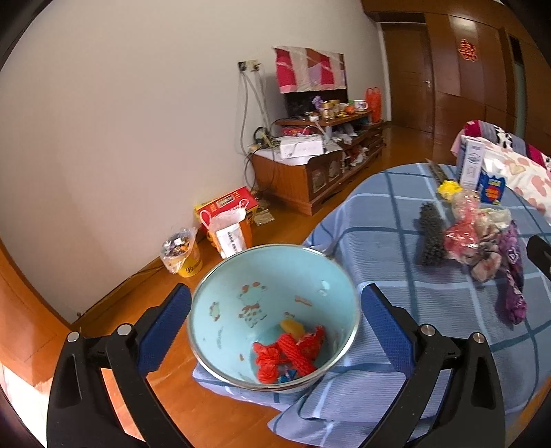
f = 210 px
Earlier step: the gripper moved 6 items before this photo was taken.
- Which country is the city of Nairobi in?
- Nairobi is in Kenya.
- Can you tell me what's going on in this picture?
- A dark gripper reaches over a pale round tub holding red and yellow items on a blue cloth, with soft-looking items to the right and a cluttered wooden cabinet behind.
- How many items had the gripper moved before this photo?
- 6 items
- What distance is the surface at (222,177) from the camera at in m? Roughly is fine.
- 1.4 m
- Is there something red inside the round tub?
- Yes, there is.
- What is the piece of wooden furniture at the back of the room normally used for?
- Storing and displaying things
